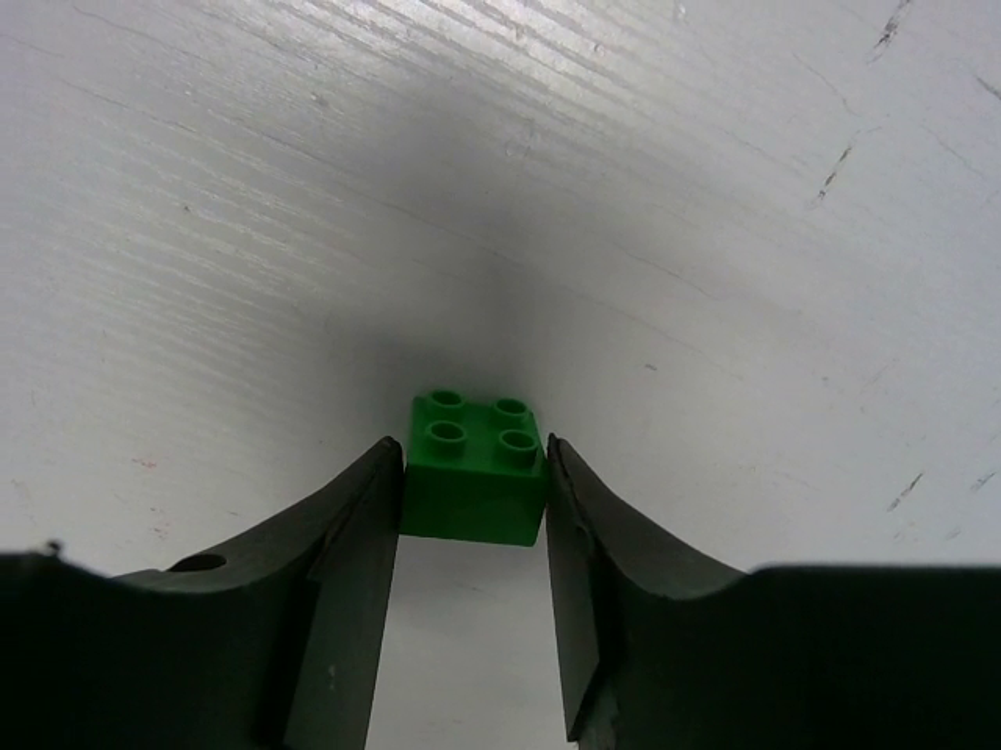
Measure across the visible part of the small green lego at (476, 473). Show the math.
Physical span ~ 3.5 cm
Edge pixels: (470, 541), (483, 401)
Span in the image = sqrt((483 - 470)**2 + (541 - 401)**2) = 141 px
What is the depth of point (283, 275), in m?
0.140
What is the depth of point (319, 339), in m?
0.148
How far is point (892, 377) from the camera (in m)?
0.169
